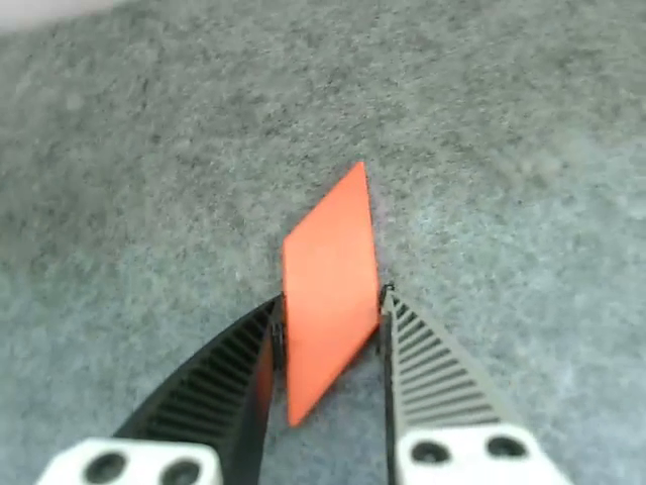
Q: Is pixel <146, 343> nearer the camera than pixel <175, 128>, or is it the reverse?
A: Pixel <146, 343>.
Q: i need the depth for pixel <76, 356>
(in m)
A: ~0.125 m.
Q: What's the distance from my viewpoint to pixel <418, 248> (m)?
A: ~0.122 m.
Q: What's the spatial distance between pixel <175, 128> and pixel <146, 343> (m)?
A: ~0.067 m.
